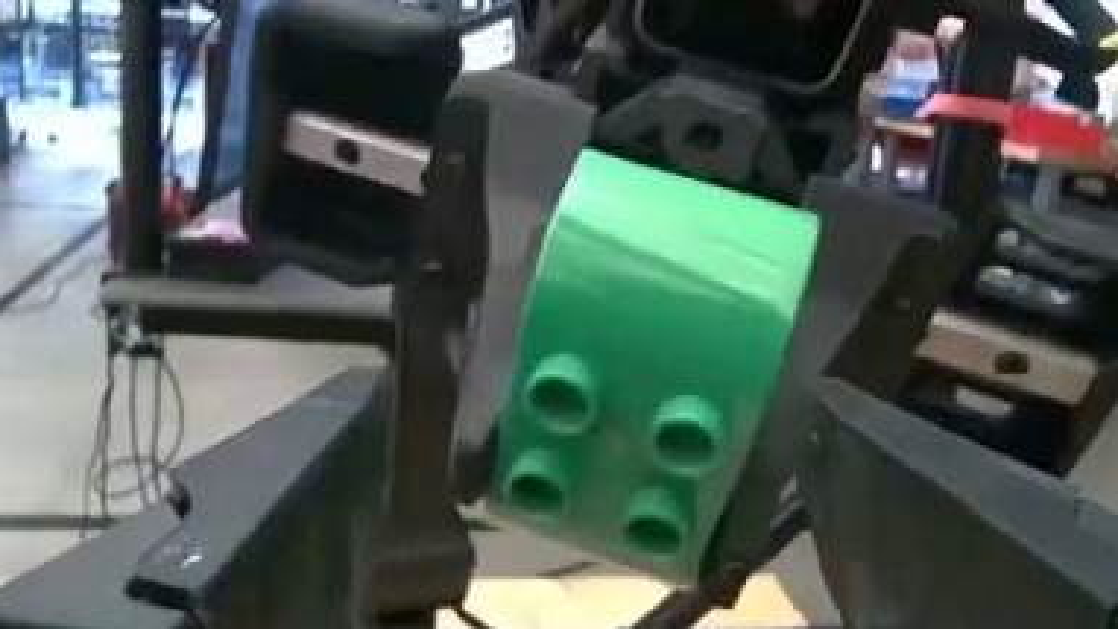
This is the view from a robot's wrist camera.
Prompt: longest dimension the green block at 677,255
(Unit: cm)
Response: 5.4 centimetres

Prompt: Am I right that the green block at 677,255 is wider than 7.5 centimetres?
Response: no

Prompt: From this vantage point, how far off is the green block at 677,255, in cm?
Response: 11.7 centimetres

